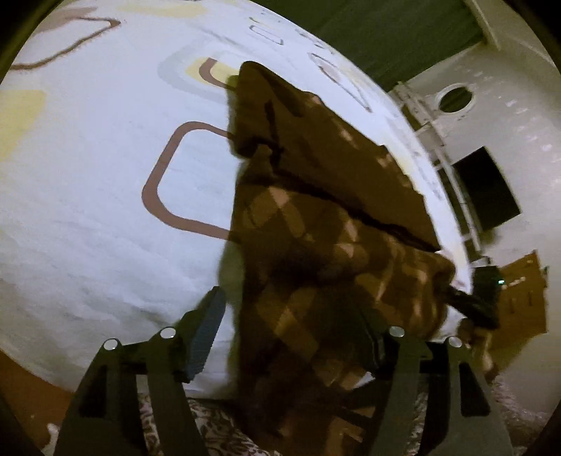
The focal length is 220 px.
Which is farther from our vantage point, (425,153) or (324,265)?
(425,153)

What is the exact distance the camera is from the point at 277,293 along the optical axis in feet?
0.422

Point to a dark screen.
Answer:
[487,189]

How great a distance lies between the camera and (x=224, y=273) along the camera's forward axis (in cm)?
12.1

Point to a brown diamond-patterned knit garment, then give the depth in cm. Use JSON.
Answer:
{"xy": [316, 225], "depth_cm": 16.4}

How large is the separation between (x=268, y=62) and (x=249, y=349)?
401 mm

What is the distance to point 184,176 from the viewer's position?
0.416 feet

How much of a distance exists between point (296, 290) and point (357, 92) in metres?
0.712

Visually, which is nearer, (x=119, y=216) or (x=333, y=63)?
(x=119, y=216)

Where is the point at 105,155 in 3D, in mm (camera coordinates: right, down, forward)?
(-112, -51, 96)

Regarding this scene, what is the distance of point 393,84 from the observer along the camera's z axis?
221.2 cm

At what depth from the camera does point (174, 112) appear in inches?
5.50

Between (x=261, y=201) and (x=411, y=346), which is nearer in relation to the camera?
(x=411, y=346)

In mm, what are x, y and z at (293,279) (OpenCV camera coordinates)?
(8, 28, 135)

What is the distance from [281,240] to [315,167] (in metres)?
0.077

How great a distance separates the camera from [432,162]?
5.780 feet

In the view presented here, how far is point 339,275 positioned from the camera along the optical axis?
14.2cm

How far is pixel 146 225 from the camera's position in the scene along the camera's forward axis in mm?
102

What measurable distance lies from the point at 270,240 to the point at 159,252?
0.068m

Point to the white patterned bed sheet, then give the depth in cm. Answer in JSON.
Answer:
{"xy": [105, 158], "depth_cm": 9.5}
